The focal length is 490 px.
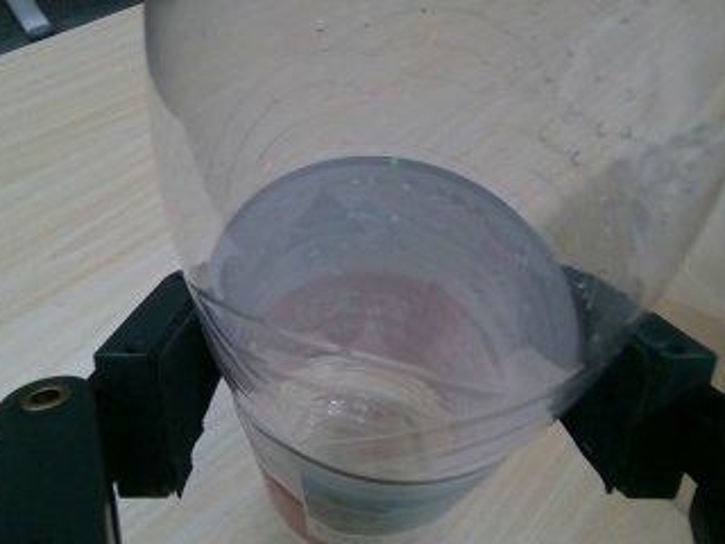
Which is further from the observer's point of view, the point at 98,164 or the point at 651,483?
the point at 98,164

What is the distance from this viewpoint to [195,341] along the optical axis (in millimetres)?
81

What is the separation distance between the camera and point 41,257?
22.8 centimetres

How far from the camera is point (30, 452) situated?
0.054 meters

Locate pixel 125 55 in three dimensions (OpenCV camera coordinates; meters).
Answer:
(-0.156, -0.142, 0.314)

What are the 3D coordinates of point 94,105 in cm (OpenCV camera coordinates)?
(-16.2, -10.0, 28.7)

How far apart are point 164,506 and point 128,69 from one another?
0.265 m

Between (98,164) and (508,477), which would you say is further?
(98,164)

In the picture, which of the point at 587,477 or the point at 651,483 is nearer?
the point at 651,483

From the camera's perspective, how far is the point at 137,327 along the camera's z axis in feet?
0.243

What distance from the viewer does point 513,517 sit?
0.601 feet

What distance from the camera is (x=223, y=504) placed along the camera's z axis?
177 mm

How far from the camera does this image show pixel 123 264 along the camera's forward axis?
0.229 meters

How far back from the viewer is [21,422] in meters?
0.059

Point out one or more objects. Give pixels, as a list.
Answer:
- bottle (390, 282)

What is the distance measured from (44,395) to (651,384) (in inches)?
3.36

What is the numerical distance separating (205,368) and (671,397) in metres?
0.072

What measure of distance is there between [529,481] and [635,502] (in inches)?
1.57
